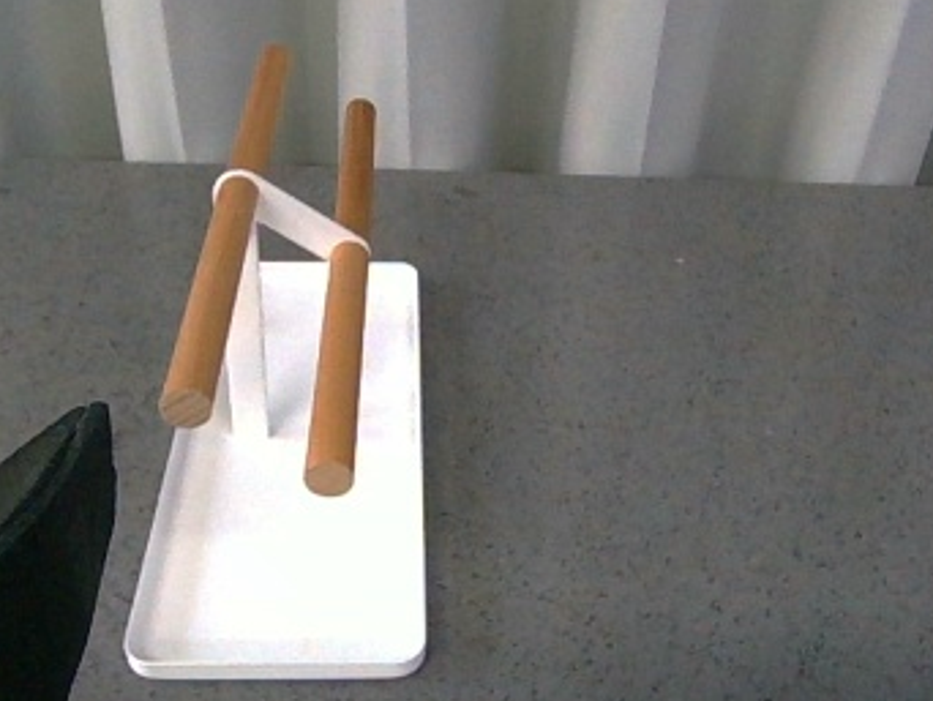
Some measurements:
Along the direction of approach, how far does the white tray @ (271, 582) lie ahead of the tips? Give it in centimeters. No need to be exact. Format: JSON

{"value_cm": 21}

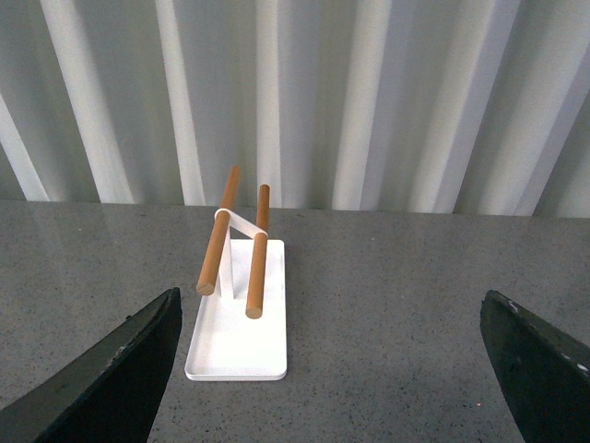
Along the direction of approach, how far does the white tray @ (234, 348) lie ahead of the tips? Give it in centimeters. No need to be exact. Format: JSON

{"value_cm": 21}

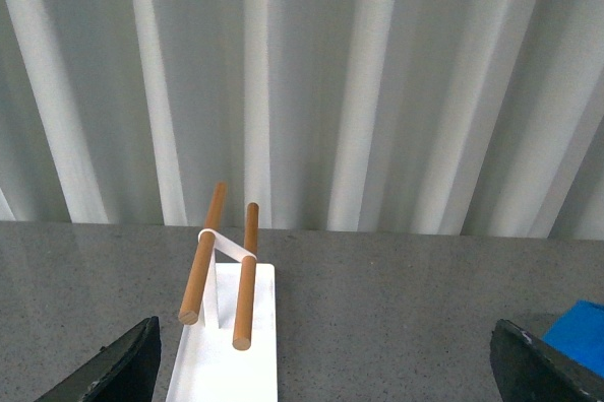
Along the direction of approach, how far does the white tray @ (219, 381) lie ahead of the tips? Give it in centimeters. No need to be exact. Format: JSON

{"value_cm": 22}

